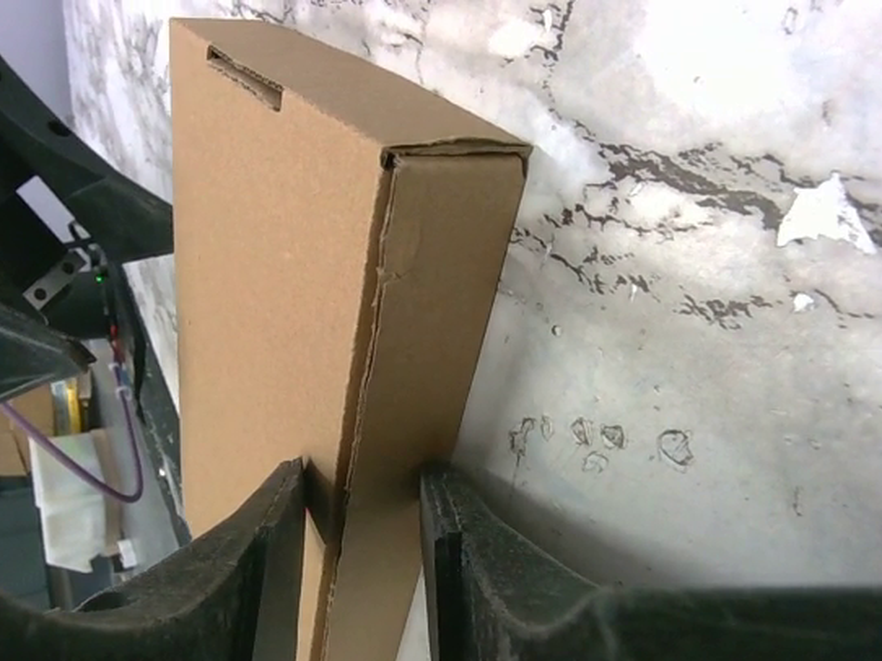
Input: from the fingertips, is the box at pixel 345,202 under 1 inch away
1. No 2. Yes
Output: 1
